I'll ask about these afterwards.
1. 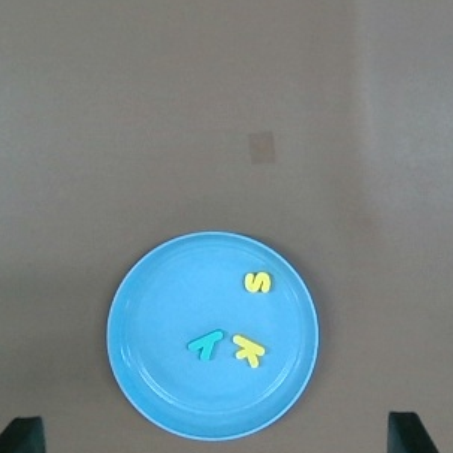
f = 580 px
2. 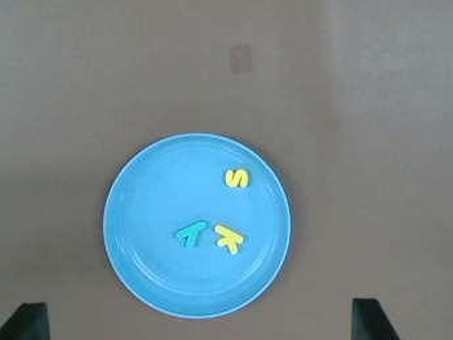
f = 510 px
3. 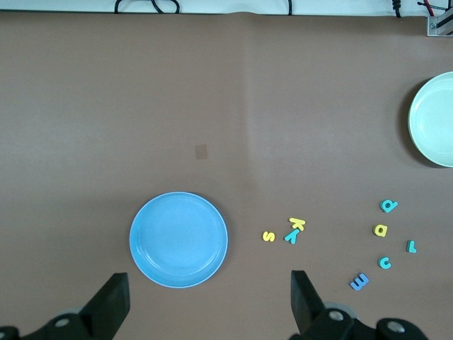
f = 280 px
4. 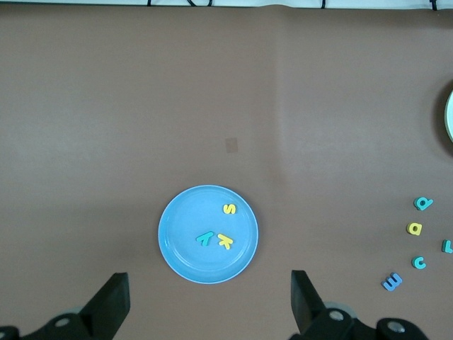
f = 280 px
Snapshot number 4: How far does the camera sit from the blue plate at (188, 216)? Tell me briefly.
Close to 22.1 in.
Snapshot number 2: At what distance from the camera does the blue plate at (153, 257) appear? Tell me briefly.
22.0 in from the camera.
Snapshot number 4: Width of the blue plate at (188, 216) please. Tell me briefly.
Approximately 7.9 in.
